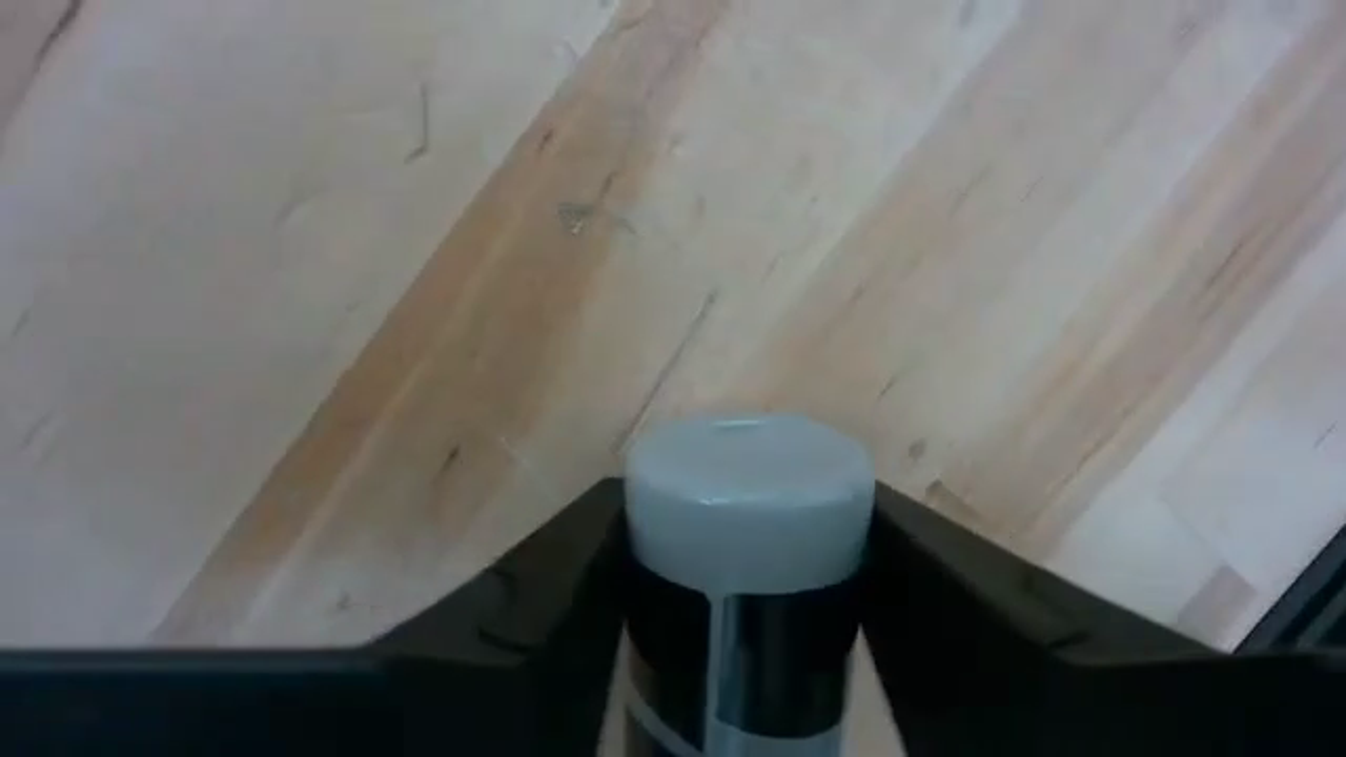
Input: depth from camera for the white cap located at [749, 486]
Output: The white cap located at [749, 486] sits about 3.3 inches away.
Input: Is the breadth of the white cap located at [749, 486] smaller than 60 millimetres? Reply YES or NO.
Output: YES
